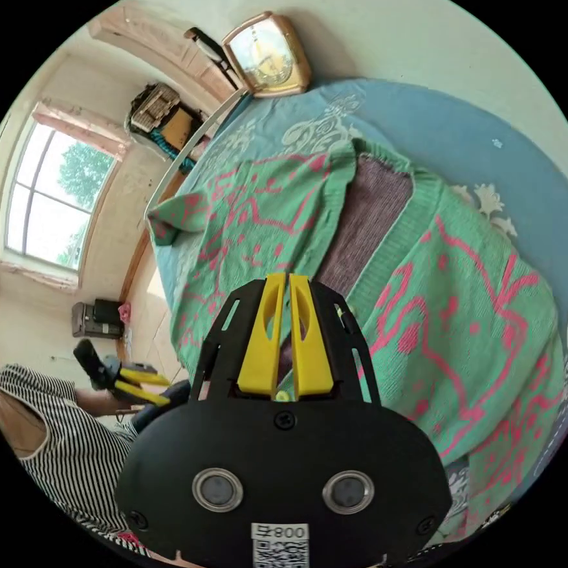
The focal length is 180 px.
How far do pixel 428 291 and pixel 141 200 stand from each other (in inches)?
142.51

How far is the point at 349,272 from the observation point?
264 millimetres

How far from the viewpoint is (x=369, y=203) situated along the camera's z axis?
26.5 cm

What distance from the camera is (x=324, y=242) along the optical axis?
296mm

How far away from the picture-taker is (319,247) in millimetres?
298

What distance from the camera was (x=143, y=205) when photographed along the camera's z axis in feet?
7.81

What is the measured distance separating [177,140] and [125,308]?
298.7cm

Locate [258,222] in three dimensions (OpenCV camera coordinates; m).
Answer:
(-0.056, -0.134, 0.379)

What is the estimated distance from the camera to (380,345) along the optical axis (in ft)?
0.67

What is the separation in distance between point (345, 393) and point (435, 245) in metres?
0.25

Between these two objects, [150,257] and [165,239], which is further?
[150,257]

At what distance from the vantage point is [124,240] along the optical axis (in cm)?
249.9

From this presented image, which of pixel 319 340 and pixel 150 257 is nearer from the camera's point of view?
pixel 319 340

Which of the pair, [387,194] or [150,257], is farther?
[150,257]

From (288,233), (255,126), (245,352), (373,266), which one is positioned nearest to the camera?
(245,352)

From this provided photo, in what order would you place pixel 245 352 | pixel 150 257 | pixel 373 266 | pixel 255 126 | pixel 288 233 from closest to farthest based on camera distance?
1. pixel 245 352
2. pixel 373 266
3. pixel 288 233
4. pixel 255 126
5. pixel 150 257

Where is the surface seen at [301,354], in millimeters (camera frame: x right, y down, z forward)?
(7, 29, 71)

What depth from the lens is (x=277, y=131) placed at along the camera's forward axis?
0.45 m

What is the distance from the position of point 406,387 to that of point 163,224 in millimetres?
778

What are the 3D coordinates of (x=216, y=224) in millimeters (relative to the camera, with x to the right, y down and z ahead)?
(-174, -151, 434)

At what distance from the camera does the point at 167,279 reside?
598 mm

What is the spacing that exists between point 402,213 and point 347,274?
130mm

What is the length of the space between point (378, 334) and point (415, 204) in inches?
7.94
